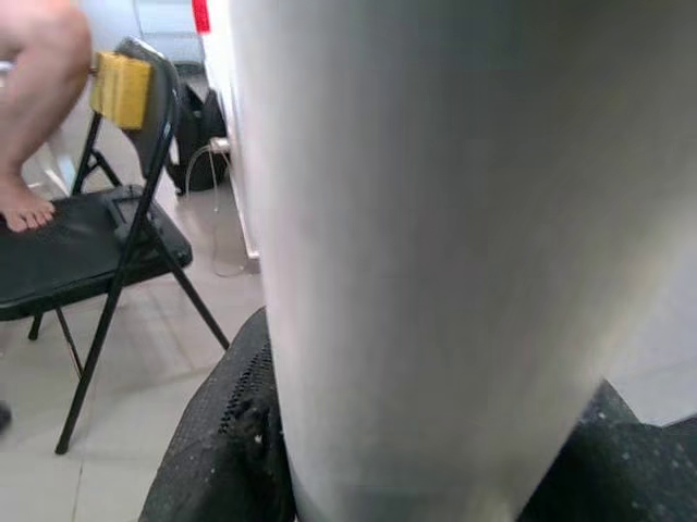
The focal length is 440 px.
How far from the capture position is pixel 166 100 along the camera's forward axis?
2.768 ft

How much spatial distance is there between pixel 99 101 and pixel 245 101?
3.779 feet

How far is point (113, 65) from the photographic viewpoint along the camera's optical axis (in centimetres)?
93.2

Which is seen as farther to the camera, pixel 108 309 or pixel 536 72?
pixel 108 309

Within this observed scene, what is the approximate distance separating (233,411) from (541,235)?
1.90 inches

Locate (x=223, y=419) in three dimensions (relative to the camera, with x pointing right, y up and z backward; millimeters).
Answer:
(-19, -23, -63)

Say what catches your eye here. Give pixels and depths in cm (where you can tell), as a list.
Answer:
- leg [35,103]: 89.1 cm
- black folding chair [97,239]

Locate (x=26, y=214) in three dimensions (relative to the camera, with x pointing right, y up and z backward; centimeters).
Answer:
(-78.0, 10.2, -103.8)

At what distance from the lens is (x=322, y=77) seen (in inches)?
1.67

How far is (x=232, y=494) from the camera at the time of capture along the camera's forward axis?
6.0cm

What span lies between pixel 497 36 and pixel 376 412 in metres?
0.05

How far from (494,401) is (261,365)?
35 mm

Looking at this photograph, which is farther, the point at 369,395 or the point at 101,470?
the point at 101,470

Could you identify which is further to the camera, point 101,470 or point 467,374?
point 101,470

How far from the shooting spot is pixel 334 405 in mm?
60

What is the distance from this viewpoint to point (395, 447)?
62 mm

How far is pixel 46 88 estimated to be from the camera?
0.88 meters

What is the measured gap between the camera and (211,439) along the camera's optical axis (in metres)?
0.06
